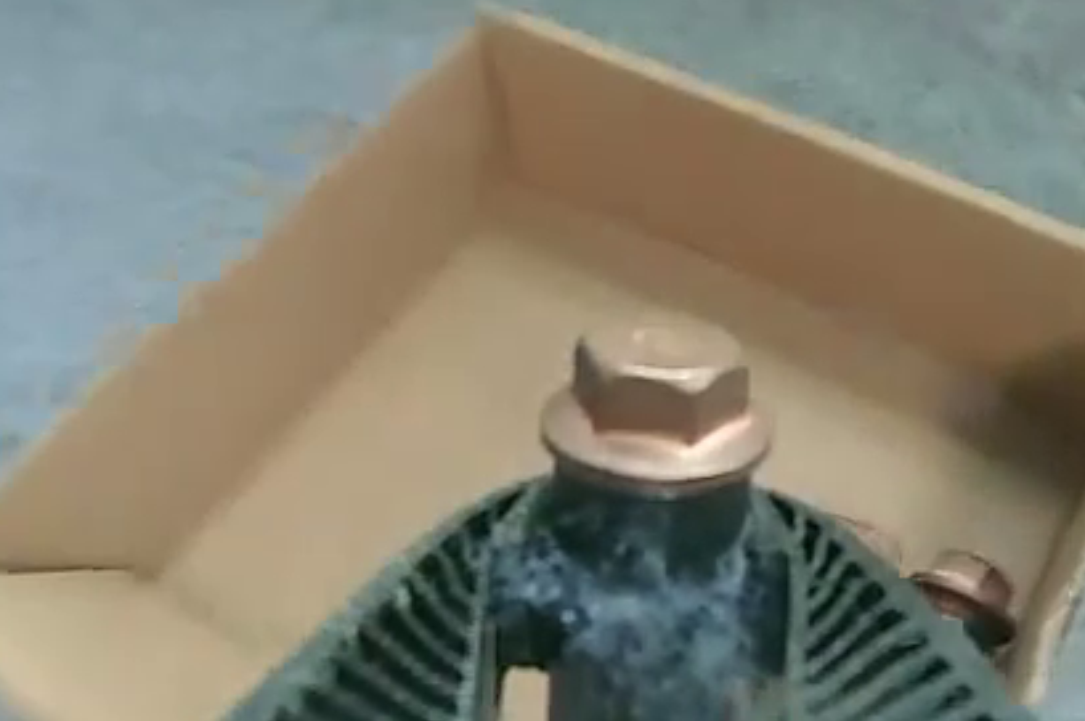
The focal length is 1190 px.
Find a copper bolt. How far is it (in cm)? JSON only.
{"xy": [653, 412], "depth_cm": 10.0}
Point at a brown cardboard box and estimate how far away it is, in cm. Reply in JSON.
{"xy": [956, 348], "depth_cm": 24.6}
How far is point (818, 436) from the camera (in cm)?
24.5
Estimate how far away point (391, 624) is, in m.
0.099
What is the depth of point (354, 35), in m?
0.326
